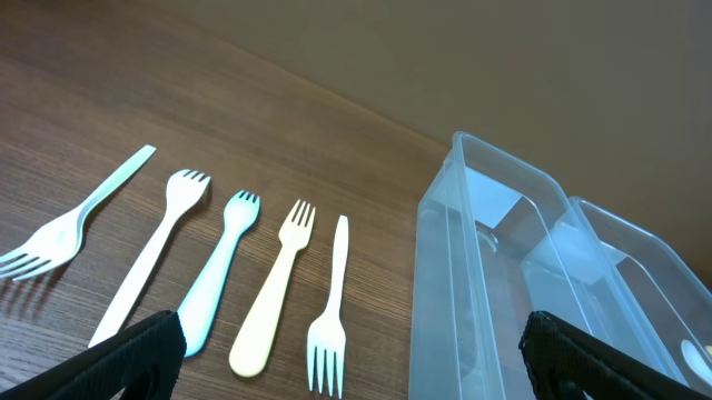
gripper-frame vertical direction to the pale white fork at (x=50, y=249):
Down.
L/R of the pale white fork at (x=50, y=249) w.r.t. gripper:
Left.
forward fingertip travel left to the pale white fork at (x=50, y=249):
0.108 metres.
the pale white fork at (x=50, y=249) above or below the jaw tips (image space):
Above.
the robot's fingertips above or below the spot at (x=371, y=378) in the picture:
Above.
